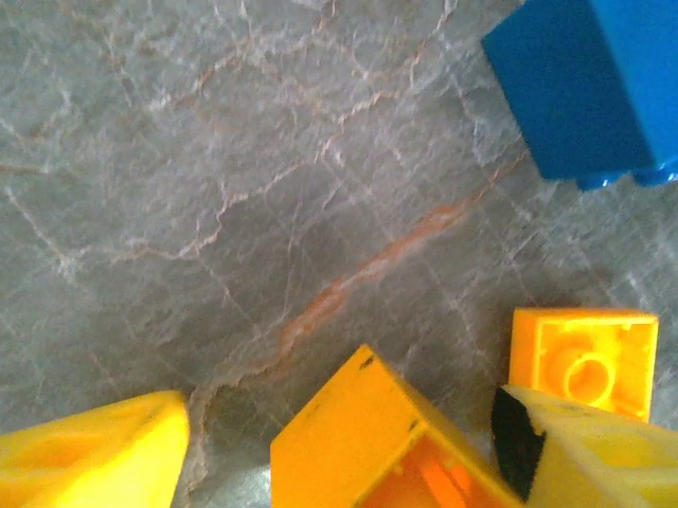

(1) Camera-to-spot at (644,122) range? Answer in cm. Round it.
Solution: 7 cm.
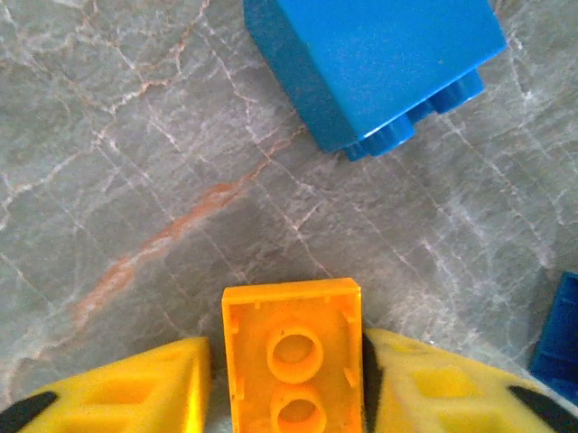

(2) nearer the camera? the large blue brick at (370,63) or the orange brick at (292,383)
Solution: The large blue brick is the nearer one.
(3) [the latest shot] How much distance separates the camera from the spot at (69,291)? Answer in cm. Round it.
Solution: 9 cm from the camera.
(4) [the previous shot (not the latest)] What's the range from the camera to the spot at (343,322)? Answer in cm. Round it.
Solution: Depth: 10 cm.
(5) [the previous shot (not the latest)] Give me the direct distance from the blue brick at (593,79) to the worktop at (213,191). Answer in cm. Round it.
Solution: About 8 cm apart.
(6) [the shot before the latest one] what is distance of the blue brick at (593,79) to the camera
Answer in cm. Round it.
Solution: Its depth is about 8 cm.
